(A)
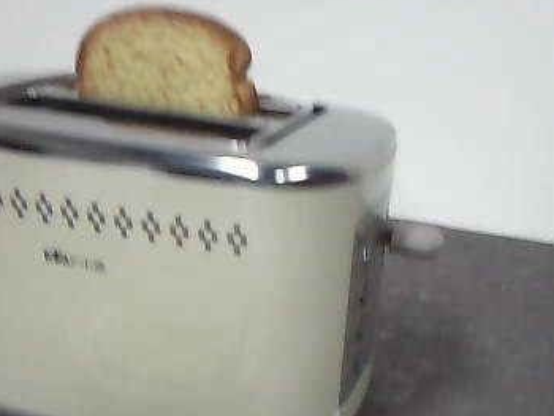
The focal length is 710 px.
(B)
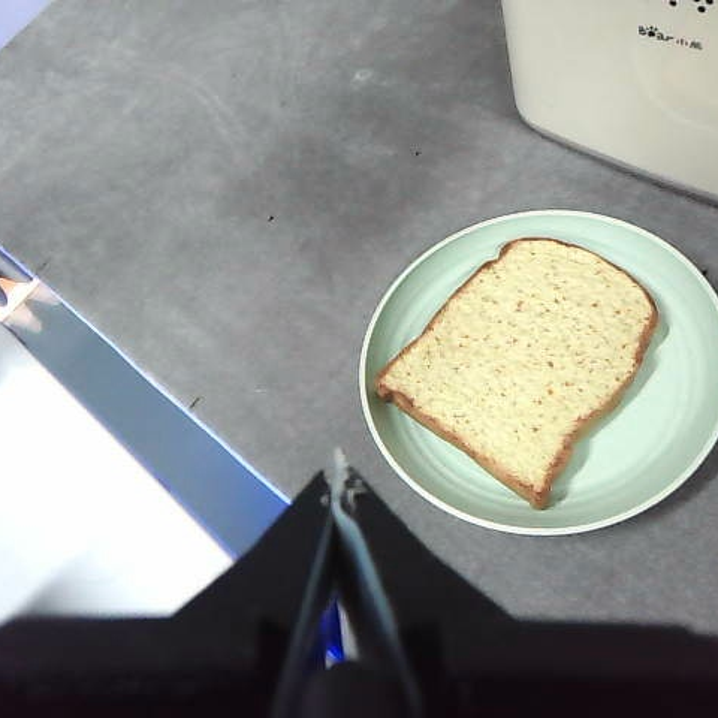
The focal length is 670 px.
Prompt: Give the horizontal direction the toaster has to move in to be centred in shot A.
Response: Right

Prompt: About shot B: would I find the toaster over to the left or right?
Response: Right

